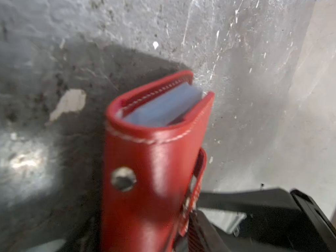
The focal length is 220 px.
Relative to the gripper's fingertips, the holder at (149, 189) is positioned 2 millimeters right, 34 millimeters up and 11 millimeters back.
